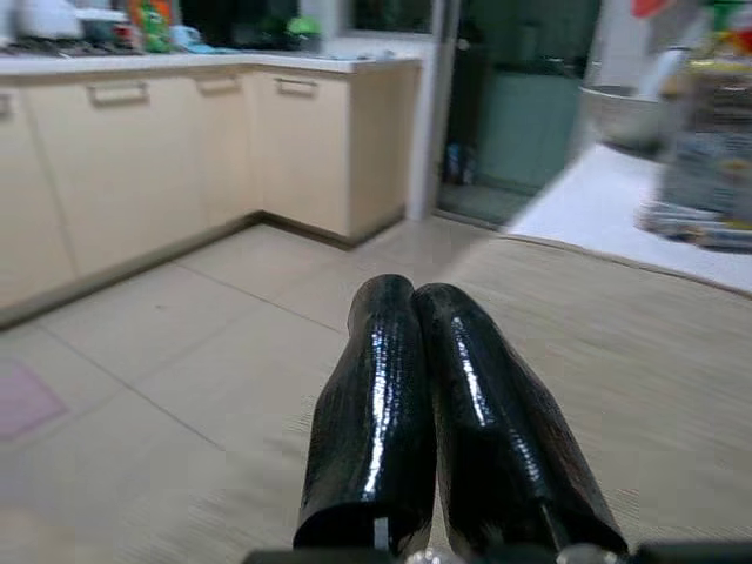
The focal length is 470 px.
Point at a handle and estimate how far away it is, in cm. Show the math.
Location: (108, 93)
Opposite edges: (89, 94), (147, 91)
Span in pixels = √((147 − 89)² + (94 − 91)²) = 58 px
True span ≈ 15.2 cm
Distance from the camera = focal length × true span ÷ span in pixels = 470 × 15.2 ÷ 58 = 123.2 cm
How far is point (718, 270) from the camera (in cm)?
31.2
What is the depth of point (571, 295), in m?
0.271
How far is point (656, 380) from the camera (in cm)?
20.7
